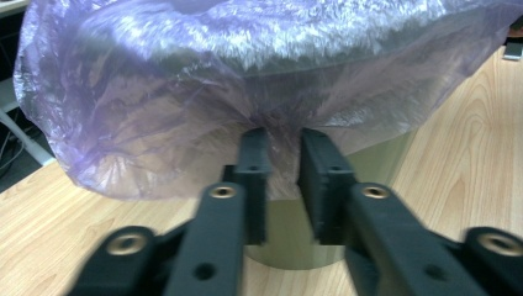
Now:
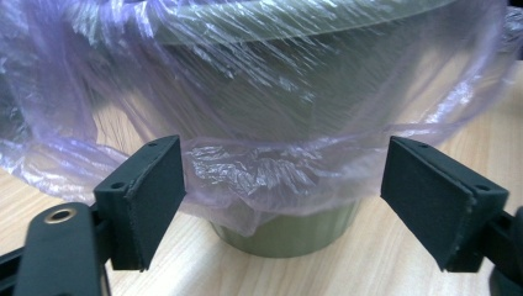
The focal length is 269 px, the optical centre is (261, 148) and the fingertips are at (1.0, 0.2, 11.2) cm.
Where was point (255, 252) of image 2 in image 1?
[274, 264]
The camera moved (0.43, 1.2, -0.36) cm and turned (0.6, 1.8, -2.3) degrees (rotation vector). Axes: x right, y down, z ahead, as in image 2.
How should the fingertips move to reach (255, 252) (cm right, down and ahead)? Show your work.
Same point in image 1: (274, 264)
Lens distortion: small
Without the rotation = (274, 264) rotated by (-0.6, -1.8, 2.3) degrees = (261, 268)
Parallax in y = 268 - 252 = 16 px
Pixels from centre = 268 - 148 = 120 px
Depth = (focal length × move down - pixels from centre × move ahead) / parallax = (269 × 1.2 - 120 × (-0.36)) / 16 = (322.8 - (-43.2)) / 16 = 366 / 16 = 22.9 cm
Right of the camera = (x - centre x) × depth / focal length = (255 - 261) × 22.9 / 269 = -0.5 cm
Down from the camera = (y - centre y) × depth / focal length = (252 - 148) × 22.9 / 269 = 8.9 cm
Offset = (right, down, depth) - fingertips = (-0.5, 8.9, 22.9) - (1.0, 0.2, 11.2) = (-1.5, 8.7, 11.7) cm
Between the fingers? no
